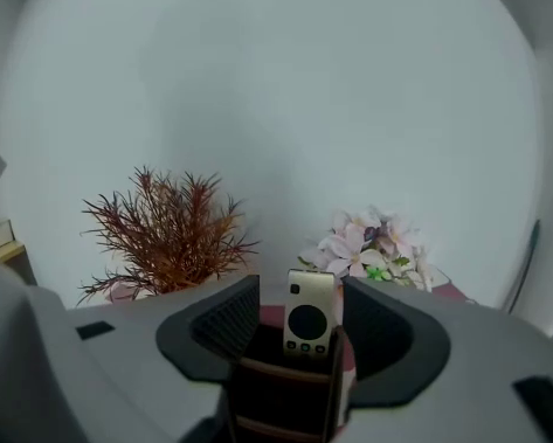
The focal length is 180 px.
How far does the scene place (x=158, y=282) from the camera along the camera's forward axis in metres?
0.242

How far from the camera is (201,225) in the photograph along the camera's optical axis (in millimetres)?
238

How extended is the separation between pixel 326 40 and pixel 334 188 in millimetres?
267

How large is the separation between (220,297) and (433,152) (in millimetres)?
401

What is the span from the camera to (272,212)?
308 mm

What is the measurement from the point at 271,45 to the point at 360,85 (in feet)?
0.556

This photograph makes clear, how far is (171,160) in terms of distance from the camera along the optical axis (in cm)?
29.1

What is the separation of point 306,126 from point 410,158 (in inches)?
8.02

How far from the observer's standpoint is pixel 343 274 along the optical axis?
0.639 feet

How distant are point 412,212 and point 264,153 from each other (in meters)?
0.303

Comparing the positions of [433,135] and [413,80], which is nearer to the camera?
[413,80]

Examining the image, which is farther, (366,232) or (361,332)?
(366,232)

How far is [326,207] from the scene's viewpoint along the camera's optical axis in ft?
0.981

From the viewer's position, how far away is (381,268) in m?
0.187

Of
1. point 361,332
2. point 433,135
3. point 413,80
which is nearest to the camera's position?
point 361,332

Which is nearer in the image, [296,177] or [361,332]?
[361,332]

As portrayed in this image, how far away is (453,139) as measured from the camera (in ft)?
0.761

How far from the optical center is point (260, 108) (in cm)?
25.1

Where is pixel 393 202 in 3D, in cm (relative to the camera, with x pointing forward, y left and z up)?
(28.7, -21.7, 3.0)

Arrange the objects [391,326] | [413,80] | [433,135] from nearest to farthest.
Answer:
[391,326] < [413,80] < [433,135]

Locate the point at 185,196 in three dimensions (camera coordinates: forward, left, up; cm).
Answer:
(29.0, 15.8, 3.9)

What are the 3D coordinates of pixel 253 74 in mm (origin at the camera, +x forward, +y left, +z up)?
(232, 45, 239)

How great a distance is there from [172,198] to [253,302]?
264 millimetres
